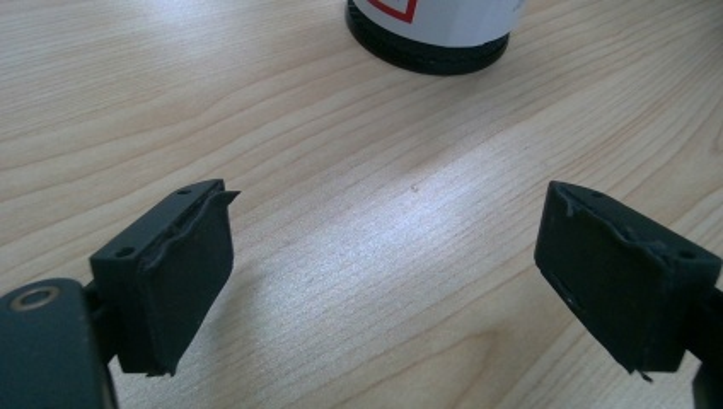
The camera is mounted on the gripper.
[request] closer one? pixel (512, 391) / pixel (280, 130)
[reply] pixel (512, 391)
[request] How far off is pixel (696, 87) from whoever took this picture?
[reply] 18.3 cm
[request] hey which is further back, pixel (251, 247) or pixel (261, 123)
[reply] pixel (261, 123)
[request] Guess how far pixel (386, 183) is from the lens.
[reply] 13.7 cm
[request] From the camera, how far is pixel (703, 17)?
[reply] 21.9 cm
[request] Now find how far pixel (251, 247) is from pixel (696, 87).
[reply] 22.4 cm
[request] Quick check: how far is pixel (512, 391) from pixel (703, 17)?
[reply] 25.5 cm
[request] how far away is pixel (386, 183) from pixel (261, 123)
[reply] 5.5 cm
